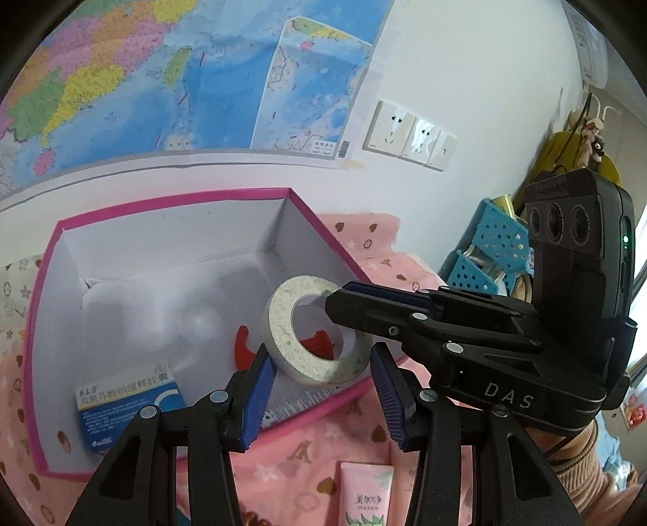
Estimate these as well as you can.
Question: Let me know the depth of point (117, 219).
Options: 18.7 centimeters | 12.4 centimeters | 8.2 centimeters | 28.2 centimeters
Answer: 18.7 centimeters

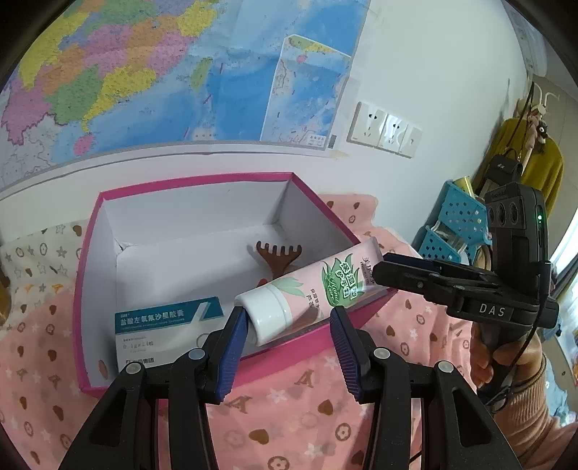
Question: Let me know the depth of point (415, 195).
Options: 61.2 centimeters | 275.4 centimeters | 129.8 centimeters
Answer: 61.2 centimeters

